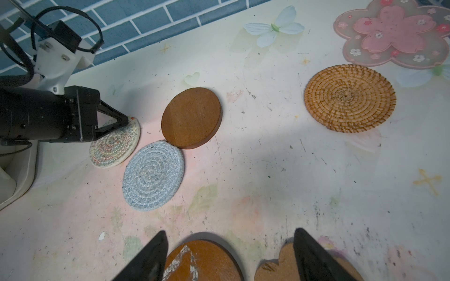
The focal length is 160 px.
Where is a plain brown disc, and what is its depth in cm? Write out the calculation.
Position in the image: (191, 120)
Opposite edges: (164, 136), (219, 100)
Span in pixels = √((219 - 164)² + (136 - 100)²) = 66 px
Actual span ≈ 10.8 cm
Depth = focal length × actual span / span in pixels = 160 × 10.8 / 66 = 26.2 cm
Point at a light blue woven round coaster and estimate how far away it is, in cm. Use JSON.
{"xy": [153, 174], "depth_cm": 25.2}
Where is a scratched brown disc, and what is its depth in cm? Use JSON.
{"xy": [199, 260], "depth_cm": 18.6}
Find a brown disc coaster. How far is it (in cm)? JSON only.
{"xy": [349, 94], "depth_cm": 22.2}
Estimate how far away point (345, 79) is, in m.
0.233
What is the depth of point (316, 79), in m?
0.243
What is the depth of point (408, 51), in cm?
22.7
